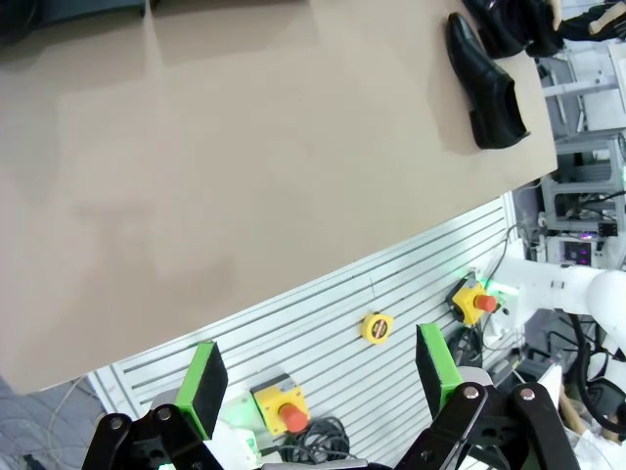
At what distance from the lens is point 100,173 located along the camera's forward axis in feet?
1.079

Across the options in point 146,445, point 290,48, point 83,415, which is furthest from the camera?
point 83,415

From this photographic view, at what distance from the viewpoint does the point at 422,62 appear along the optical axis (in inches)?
20.99

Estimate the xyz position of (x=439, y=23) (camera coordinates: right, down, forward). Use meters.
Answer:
(0.231, -0.405, 0.553)

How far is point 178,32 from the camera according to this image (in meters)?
0.353

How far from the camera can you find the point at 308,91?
43.9cm

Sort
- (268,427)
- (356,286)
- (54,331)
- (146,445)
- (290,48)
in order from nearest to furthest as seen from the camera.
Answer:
(146,445), (54,331), (290,48), (268,427), (356,286)

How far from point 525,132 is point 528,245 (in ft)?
7.120

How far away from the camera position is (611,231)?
1.813m

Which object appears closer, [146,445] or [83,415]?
[146,445]

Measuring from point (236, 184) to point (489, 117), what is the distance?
1.470ft

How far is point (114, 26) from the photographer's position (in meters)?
0.315

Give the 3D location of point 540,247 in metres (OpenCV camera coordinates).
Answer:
(1.770, 0.053, 2.426)

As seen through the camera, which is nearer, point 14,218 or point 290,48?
point 14,218

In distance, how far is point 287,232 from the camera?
1.434ft

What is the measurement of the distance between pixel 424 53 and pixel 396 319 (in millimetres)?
517

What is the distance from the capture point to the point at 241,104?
39.9 centimetres

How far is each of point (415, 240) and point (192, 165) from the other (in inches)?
19.49

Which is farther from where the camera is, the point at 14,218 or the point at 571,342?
the point at 571,342

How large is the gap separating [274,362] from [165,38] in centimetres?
52.3

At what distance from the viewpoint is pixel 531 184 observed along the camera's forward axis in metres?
2.313

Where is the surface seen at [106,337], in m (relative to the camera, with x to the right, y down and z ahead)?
(-0.234, 0.108, 0.339)

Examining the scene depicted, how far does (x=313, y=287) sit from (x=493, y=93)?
46.4 centimetres
